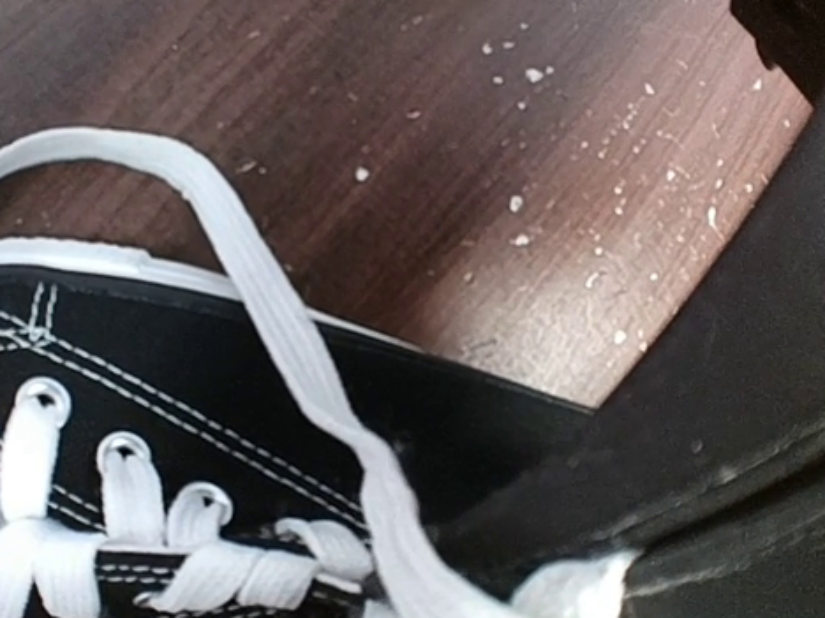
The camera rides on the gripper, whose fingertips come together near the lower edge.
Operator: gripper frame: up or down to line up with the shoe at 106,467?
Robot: up
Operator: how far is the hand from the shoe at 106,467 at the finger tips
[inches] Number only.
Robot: 2.0
